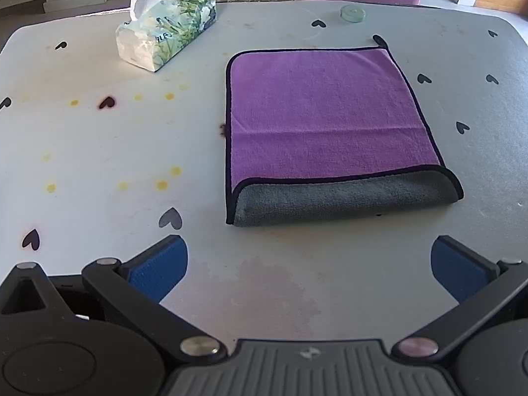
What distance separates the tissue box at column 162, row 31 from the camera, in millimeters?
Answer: 517
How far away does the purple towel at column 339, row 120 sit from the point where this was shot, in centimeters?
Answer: 52.2
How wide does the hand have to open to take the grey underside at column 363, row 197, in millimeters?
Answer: 46
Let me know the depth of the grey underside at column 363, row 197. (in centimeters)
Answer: 43.2
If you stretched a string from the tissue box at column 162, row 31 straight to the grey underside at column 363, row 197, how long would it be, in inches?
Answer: 15.2
